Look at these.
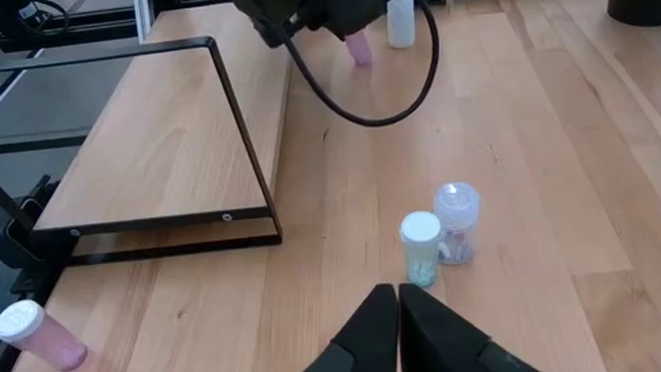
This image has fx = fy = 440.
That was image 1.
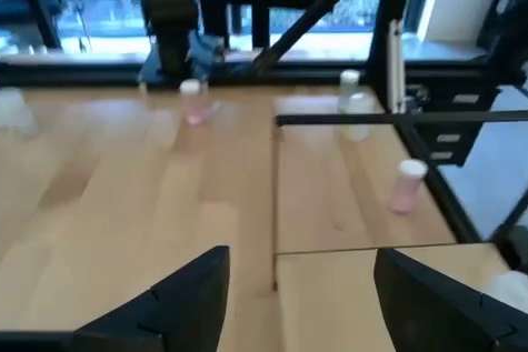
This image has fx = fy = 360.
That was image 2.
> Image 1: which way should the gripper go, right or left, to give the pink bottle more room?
right
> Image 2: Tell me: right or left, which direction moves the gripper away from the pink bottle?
left
